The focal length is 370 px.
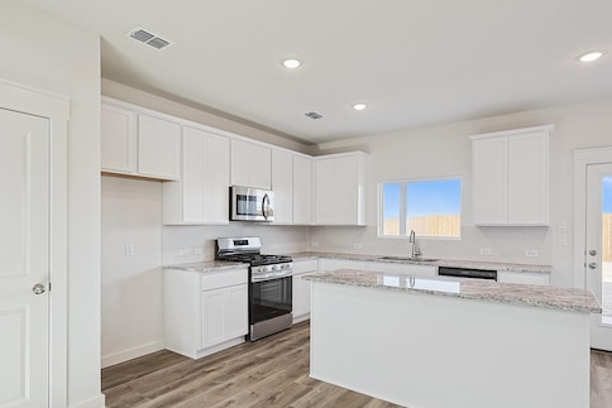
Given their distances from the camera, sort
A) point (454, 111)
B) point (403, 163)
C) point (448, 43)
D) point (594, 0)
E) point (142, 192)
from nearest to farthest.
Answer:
point (594, 0)
point (448, 43)
point (142, 192)
point (454, 111)
point (403, 163)

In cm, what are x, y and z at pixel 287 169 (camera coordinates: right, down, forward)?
(-27, -48, 538)

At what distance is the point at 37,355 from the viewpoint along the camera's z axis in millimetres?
2272

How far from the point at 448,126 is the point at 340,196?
1.74 metres

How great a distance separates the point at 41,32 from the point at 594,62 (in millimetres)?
4203

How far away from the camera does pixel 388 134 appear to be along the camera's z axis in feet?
18.5

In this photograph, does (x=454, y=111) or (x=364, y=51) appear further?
(x=454, y=111)

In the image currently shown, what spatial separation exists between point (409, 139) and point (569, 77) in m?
2.11

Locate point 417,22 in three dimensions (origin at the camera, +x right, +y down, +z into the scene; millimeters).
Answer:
(748, -1215, 2606)

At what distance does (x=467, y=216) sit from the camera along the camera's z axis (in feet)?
16.2

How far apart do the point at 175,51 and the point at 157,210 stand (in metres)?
1.66

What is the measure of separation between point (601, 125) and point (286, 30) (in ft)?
12.0

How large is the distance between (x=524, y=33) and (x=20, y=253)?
368cm

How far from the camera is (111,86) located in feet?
11.8

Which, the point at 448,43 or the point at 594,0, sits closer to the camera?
the point at 594,0

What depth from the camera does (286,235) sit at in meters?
5.80

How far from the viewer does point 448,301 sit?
8.42 feet

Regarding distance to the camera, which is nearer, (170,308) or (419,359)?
(419,359)

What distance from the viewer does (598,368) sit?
351 centimetres

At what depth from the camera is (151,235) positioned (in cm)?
382

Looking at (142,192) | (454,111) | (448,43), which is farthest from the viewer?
(454,111)

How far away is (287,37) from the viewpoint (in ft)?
9.20

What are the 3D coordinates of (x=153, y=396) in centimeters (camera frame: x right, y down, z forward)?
(-120, 152, 280)
